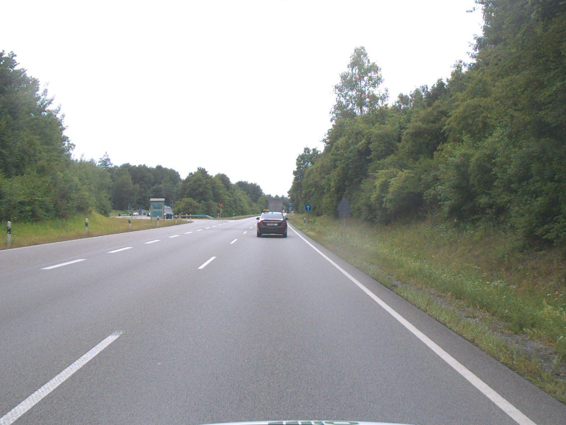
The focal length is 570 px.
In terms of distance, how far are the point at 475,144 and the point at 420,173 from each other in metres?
6.45

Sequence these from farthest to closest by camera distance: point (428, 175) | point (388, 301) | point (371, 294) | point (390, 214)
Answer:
point (390, 214)
point (428, 175)
point (371, 294)
point (388, 301)

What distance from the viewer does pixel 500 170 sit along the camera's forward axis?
18.0m

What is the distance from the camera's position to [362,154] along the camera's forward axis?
45.7 meters

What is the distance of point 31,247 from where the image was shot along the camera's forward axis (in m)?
23.4

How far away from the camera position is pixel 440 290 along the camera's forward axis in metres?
11.6

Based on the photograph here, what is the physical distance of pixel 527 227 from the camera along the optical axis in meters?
14.7

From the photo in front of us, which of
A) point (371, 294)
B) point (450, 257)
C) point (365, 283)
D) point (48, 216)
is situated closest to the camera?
point (371, 294)

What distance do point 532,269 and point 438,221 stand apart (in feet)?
38.9

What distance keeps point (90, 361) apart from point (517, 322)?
5.82m

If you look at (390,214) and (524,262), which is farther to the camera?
(390,214)

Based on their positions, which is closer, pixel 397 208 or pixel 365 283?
pixel 365 283

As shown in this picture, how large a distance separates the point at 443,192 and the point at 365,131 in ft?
75.0

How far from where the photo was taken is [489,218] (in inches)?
747

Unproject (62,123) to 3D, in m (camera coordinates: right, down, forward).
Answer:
(-21.43, -8.28, 55.49)

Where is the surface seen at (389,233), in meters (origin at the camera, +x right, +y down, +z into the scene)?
(5.56, 1.05, 29.74)

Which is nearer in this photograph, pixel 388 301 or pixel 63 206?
pixel 388 301

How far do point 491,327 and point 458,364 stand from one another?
1.58 meters

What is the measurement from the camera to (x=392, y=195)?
99.3 feet

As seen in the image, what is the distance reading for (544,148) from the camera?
1501cm

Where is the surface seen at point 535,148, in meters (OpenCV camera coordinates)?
(6.65, -1.60, 15.03)

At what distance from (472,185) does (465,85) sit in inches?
194

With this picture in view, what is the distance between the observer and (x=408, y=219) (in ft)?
97.9
